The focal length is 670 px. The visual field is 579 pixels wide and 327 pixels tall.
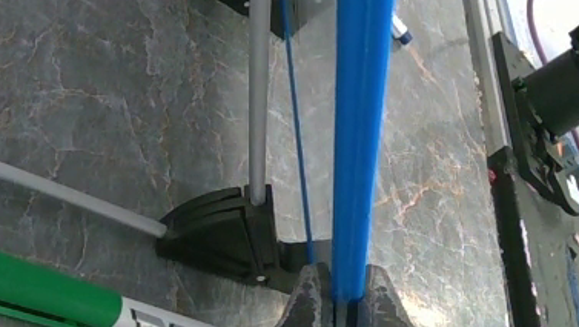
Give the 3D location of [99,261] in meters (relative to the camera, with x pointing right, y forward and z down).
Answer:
(-0.057, 0.208, 0.030)

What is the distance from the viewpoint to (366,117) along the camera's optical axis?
0.272 feet

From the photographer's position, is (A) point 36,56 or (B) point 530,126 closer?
(A) point 36,56

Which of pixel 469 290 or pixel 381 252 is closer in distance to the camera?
pixel 381 252

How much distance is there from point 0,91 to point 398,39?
11.94 inches

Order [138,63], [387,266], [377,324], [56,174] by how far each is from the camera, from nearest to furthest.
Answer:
[377,324], [56,174], [138,63], [387,266]

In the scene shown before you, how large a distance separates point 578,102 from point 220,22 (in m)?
0.352

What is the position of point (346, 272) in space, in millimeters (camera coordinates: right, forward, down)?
(10, 109, 18)

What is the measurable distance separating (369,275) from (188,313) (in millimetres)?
109

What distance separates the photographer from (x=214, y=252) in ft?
0.745

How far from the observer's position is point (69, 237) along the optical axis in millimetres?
206

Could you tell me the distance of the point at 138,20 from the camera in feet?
0.918

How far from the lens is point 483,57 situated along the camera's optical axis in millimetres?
590

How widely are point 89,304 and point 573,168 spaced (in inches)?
19.95

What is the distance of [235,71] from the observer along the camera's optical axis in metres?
0.309

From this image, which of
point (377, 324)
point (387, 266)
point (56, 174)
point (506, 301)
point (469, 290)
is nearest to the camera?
point (377, 324)

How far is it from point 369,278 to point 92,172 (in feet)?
0.416

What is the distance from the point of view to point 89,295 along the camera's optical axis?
0.188 meters

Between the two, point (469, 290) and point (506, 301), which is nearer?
point (469, 290)

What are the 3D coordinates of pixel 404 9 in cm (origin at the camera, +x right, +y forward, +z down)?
(8.9, 50.6, -11.7)

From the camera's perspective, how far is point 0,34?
22.7cm

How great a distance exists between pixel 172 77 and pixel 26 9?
0.194 feet

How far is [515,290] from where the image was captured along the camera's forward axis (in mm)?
419
